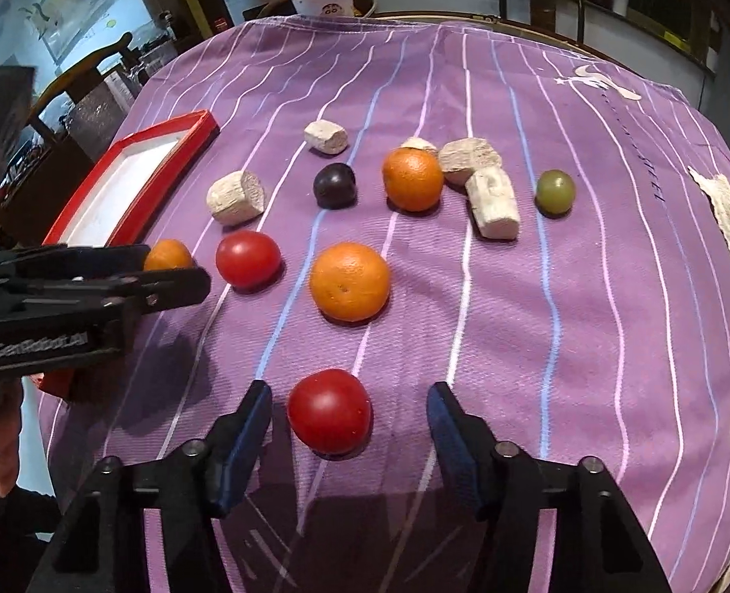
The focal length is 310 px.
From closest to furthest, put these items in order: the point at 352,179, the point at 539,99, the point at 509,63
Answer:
the point at 352,179
the point at 539,99
the point at 509,63

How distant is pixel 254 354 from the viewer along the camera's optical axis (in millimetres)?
144

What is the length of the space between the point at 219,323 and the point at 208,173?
0.153 m

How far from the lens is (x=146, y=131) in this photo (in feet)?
0.917

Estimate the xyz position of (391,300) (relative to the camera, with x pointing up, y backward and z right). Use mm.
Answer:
(-2, -145, 12)

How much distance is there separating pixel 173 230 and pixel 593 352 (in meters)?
0.278

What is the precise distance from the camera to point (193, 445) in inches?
2.76

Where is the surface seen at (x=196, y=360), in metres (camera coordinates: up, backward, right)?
(-0.034, -0.146, -0.089)

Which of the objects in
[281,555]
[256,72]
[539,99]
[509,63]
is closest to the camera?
[281,555]

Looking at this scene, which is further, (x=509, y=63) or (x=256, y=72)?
(x=256, y=72)

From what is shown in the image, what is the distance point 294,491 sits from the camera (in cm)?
11.0

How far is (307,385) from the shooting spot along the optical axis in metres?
0.110

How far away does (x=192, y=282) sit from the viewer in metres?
0.132

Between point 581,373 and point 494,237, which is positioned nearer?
point 581,373

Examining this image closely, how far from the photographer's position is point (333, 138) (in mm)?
198

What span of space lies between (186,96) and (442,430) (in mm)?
485

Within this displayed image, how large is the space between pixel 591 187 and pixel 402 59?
0.269 metres

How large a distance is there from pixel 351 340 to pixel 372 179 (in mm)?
109

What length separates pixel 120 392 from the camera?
14.3cm

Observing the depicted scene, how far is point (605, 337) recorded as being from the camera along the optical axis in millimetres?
119

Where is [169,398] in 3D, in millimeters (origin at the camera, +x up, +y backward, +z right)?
(-55, -137, -105)

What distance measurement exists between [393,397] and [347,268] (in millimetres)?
57
